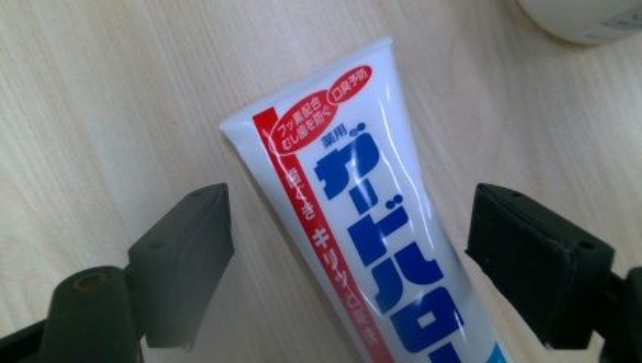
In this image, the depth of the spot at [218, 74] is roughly 120 millimeters.
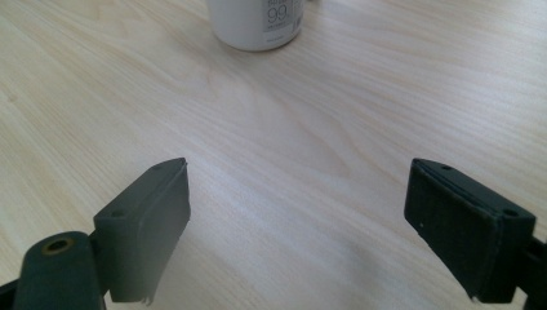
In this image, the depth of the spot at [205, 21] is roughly 229 millimeters.
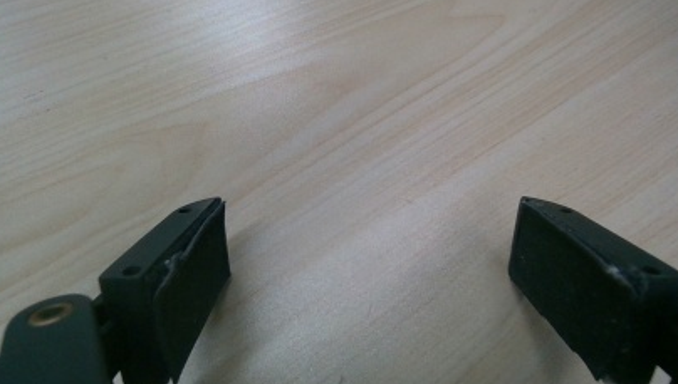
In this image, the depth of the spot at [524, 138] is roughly 133 millimeters.
